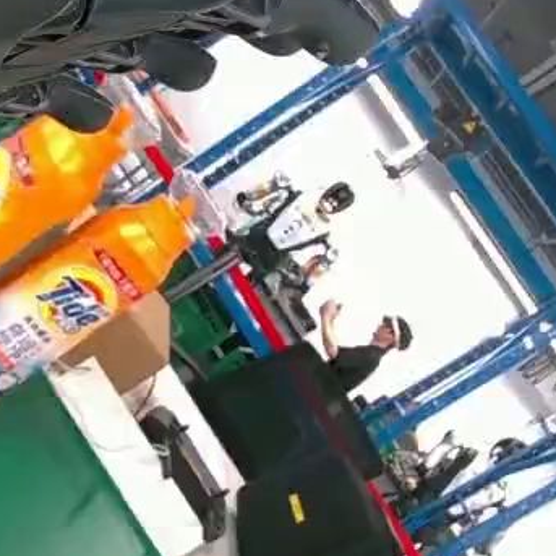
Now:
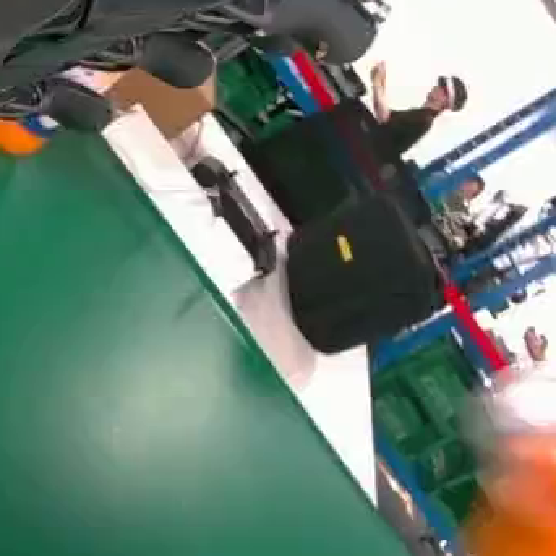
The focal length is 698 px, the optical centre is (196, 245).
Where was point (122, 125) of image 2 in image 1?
[74, 379]
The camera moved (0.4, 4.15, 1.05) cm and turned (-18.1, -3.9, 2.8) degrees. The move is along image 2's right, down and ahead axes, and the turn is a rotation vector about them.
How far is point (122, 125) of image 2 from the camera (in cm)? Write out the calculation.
In image 1: (74, 379)
Lens distortion: small
Corrected for the turn = (74, 379) rotated by (18.1, 3.9, -2.8) degrees = (125, 161)
Disparity in y = 161 - 125 = 36 px
Pixels from centre = 161 - 245 = -84 px
Depth = (focal length * move down - pixels from centre * move ahead) / disparity = (698 * 4.15 - (-84) * 1.05) / 36 = (2896.7 - (-88.2)) / 36 = 2984.9 / 36 = 82.9 cm
